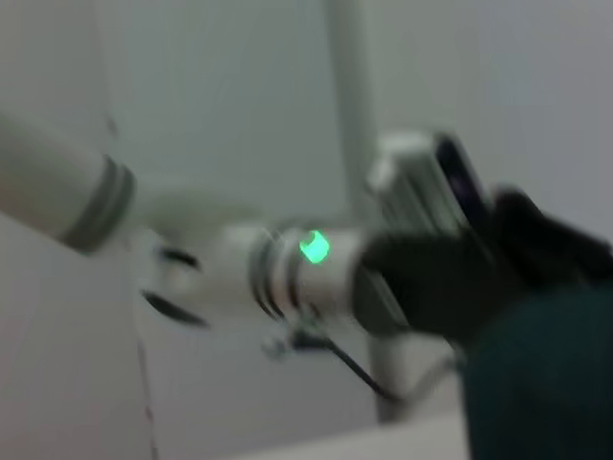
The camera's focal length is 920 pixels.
Query: At what distance from the camera does the spot at (132, 402) appear in millimeters? A rough figure will do.
Result: 1529
Query: Along the viewing direction, how far away is the spot at (283, 306) in millimeters? A rough figure will do.
Result: 425
Query: If I'm looking through this camera, how far away is the spot at (544, 165) in millimeters? A rough figure will do.
Result: 1017
Query: Tell me how much more distant the spot at (549, 158) is than the spot at (341, 278). Report lengths in millimeters. A rough figure will do.
Result: 609
Query: Give me the range from the camera to the spot at (340, 211). Report lengths in millimeters. A rough figure will do.
Result: 1561
Query: How far does the spot at (544, 165) sit from the spot at (340, 211) in millimeters? A rough figure will do.
Result: 582
Query: What distance separates the spot at (311, 239) from the camera in millimeters? A rough figure will do.
Result: 418
